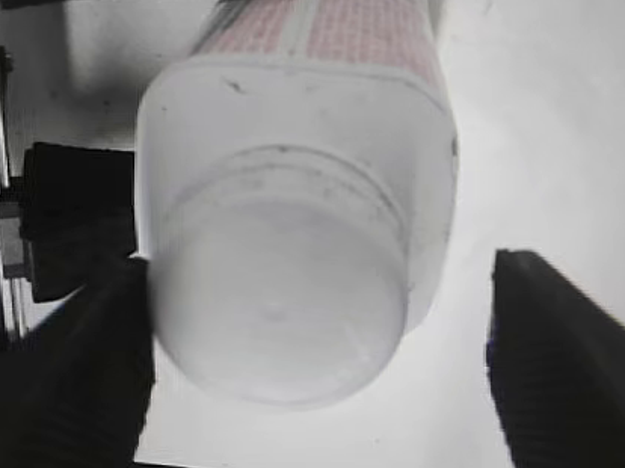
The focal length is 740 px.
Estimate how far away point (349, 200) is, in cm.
10.6
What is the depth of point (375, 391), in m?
0.272
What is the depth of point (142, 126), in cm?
12.8
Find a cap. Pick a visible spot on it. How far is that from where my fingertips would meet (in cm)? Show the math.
Where the fingertips would meet: pixel (324, 309), depth ≈ 12.1 cm
Cap: pixel (275, 302), depth ≈ 10.5 cm
Ahead = object depth - fingertip depth = 10.5 - 12.1 = -1.6 cm
Right of the fingertips ≈ -0.7 cm
Down from the fingertips ≈ -0.4 cm
Straight-line distance = √(ahead² + right² + down²) = √((-1.6)² + (-0.7)² + (-0.4)²) = 1.8 cm
